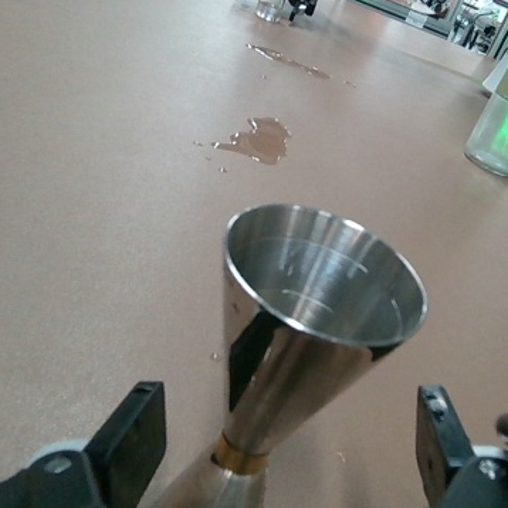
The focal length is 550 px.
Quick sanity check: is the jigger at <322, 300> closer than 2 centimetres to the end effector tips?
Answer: Nope.
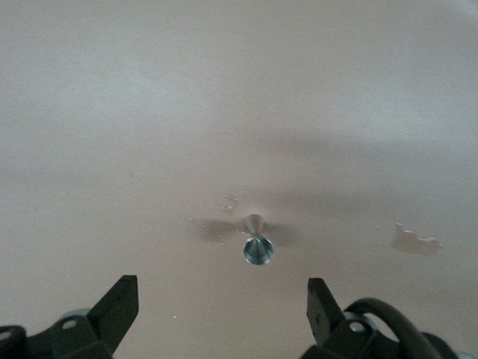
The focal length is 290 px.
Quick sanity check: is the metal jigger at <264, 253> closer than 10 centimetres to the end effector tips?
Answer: Nope.
